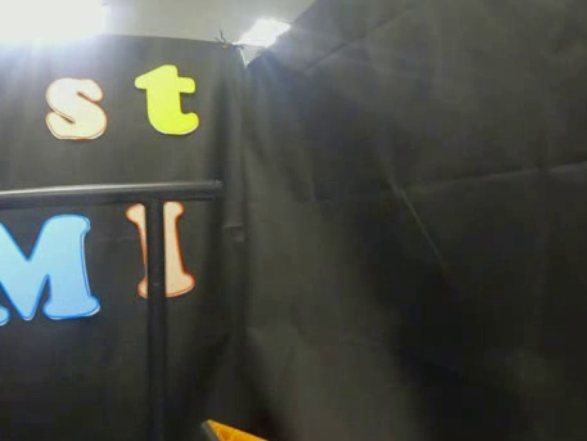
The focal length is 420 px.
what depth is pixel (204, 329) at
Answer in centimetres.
121.9 centimetres from the camera.
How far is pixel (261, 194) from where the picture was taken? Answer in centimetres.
Somewhere near 127.7 centimetres.
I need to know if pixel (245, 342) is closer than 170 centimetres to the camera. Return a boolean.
true
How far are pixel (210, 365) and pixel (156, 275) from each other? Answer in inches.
I get 40.3 inches.
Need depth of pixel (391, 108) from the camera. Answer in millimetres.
Depth: 859 millimetres.
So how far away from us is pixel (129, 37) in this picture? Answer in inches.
Somewhere near 48.9 inches.
